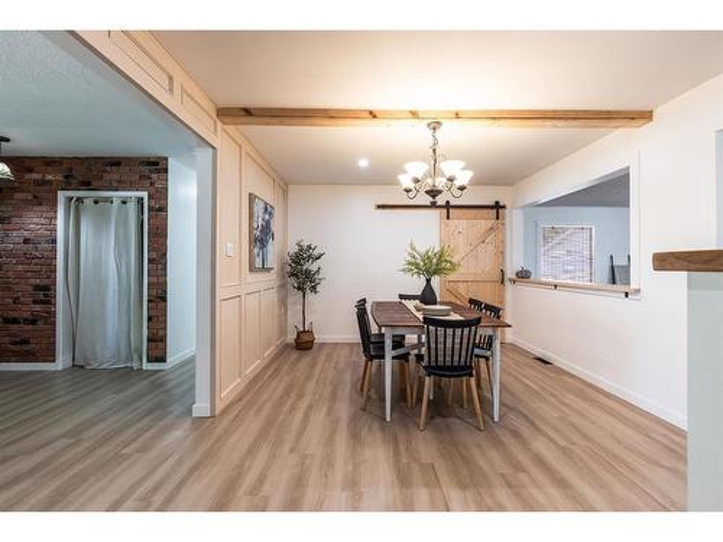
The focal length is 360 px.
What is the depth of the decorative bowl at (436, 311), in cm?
335.5
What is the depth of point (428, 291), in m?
3.654
